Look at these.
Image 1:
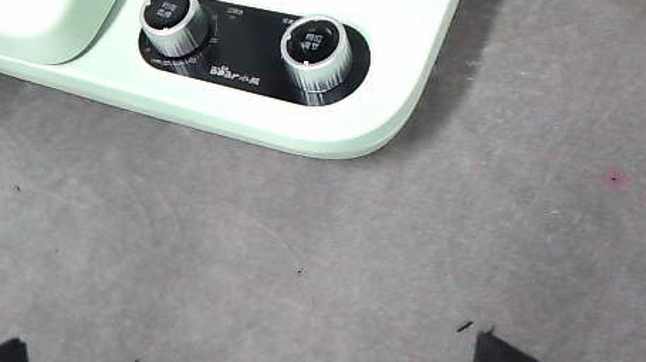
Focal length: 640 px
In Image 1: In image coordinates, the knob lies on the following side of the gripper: left.
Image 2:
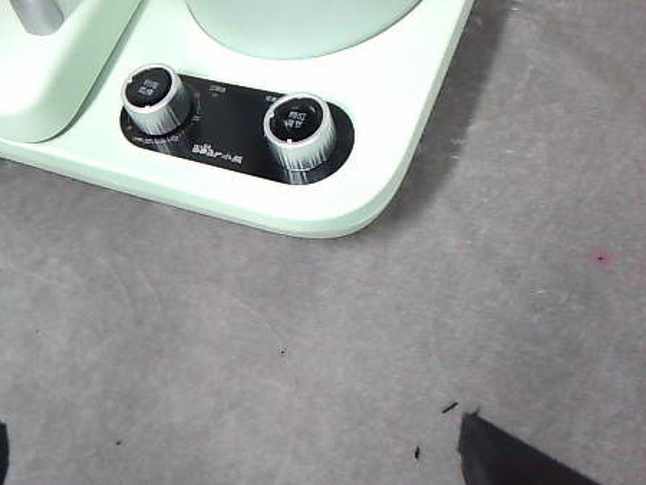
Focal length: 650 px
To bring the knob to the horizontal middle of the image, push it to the right.
